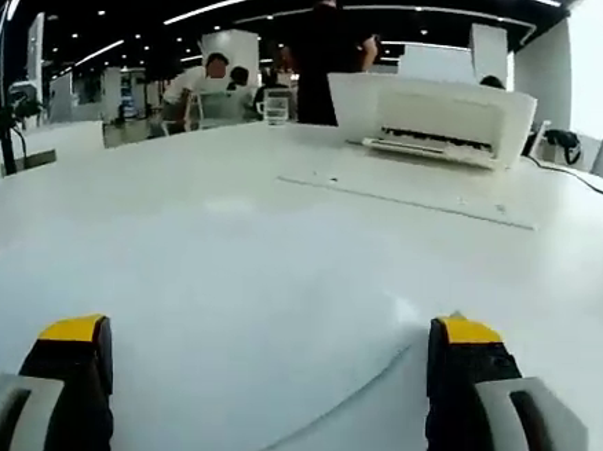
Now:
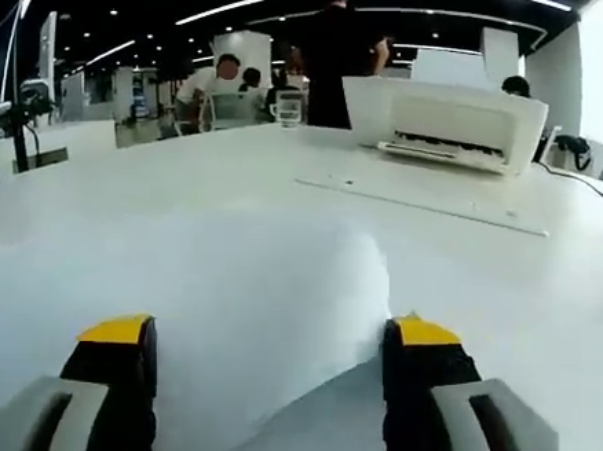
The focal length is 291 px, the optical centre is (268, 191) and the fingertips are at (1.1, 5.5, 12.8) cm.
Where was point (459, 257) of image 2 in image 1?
[446, 255]
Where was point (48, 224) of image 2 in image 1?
[32, 228]
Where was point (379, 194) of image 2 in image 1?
[365, 191]
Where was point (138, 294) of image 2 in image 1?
[115, 301]
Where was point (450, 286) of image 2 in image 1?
[438, 286]
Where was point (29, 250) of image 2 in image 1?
[14, 255]
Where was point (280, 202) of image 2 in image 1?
[263, 202]
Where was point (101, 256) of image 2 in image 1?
[81, 261]
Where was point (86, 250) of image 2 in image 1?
[67, 255]
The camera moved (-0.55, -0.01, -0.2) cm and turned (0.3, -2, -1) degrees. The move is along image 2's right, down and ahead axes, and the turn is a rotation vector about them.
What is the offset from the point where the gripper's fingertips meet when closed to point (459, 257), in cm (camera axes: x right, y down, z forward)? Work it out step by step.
In image 1: (446, 255)
Lens distortion: too large to triangulate
Depth by eye ≈ 17.1 cm
Right of the camera ≈ 13.5 cm
Down from the camera ≈ 4.7 cm
From the fingertips = (right, down, depth) − fingertips = (13.5, 4.7, 17.1) − (1.1, 5.5, 12.8) = (12.4, -0.8, 4.3) cm
Between the fingers? no
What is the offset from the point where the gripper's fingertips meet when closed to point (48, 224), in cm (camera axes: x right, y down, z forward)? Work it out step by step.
In image 1: (32, 228)
Lens distortion: too large to triangulate
Depth by eye ≈ 21.1 cm
Right of the camera ≈ -20.3 cm
Down from the camera ≈ 3.1 cm
From the fingertips = (right, down, depth) − fingertips = (-20.3, 3.1, 21.1) − (1.1, 5.5, 12.8) = (-21.4, -2.4, 8.3) cm
Between the fingers? no
